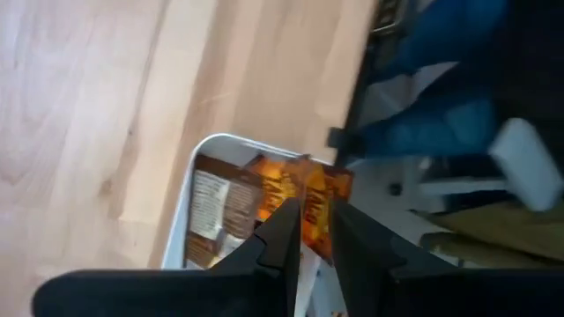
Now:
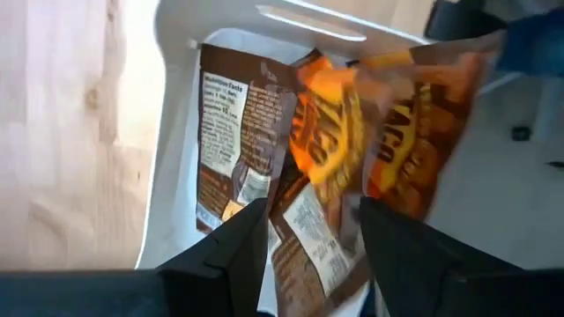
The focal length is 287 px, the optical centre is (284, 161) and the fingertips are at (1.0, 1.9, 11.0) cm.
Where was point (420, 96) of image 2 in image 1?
[328, 190]
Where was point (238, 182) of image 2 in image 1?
[220, 244]
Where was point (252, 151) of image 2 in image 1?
[231, 223]
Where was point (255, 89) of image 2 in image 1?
[234, 184]
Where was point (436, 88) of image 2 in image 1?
[334, 188]
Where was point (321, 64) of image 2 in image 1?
[264, 161]
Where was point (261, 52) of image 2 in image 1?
[231, 158]
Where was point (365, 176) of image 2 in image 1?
[302, 233]
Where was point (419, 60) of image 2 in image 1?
[326, 172]
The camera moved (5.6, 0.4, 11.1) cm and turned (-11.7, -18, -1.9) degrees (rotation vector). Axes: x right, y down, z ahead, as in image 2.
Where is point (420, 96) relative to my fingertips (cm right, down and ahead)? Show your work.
Match in image 1: (328, 190)
Lens distortion: small
Corrected for the turn = (328, 190) rotated by (11.7, 18, 1.9) degrees = (429, 134)
Disparity in y = 134 - 96 = 38 px
Pixels from centre = 134 - 161 = -27 px
Depth = (focal length * move down - pixels from centre * move ahead) / disparity = (287 * 0.4 - (-27) * 11.1) / 38 = (114.8 - (-299.7)) / 38 = 414.5 / 38 = 10.9 cm
Right of the camera = (x - centre x) * depth / focal length = (420 - 284) * 10.9 / 287 = 5.2 cm
Down from the camera = (y - centre y) * depth / focal length = (96 - 161) * 10.9 / 287 = -2.5 cm
Offset = (right, down, depth) - fingertips = (5.2, -2.5, 10.9) - (1.0, 1.9, 11.0) = (4.2, -4.4, -0.1) cm
Between the fingers? no
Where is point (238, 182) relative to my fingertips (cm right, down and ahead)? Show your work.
Match in image 1: (220, 244)
Lens distortion: small
Corrected for the turn = (220, 244) rotated by (11.7, 18, 1.9) degrees = (311, 181)
Disparity in x = 311 - 238 = 73 px
Pixels from centre = 311 - 284 = 27 px
Depth = (focal length * move right - pixels from centre * move ahead) / disparity = (287 * 5.6 - 27 * 11.1) / 73 = (1607.2 - 299.7) / 73 = 1307.5 / 73 = 17.9 cm
Right of the camera = (x - centre x) * depth / focal length = (238 - 284) * 17.9 / 287 = -2.9 cm
Down from the camera = (y - centre y) * depth / focal length = (182 - 161) * 17.9 / 287 = 1.3 cm
Offset = (right, down, depth) - fingertips = (-2.9, 1.3, 17.9) - (1.0, 1.9, 11.0) = (-3.9, -0.6, 6.9) cm
Between the fingers? no
